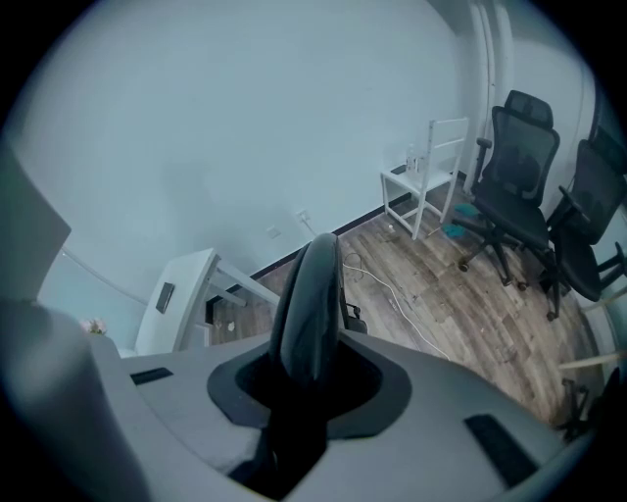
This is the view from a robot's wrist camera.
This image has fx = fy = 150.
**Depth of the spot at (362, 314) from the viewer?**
0.911 m

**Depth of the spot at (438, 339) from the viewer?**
0.653 m

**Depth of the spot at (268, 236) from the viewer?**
1.118 m

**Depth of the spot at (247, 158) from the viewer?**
0.695 m

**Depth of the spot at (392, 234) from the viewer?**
1.149 m

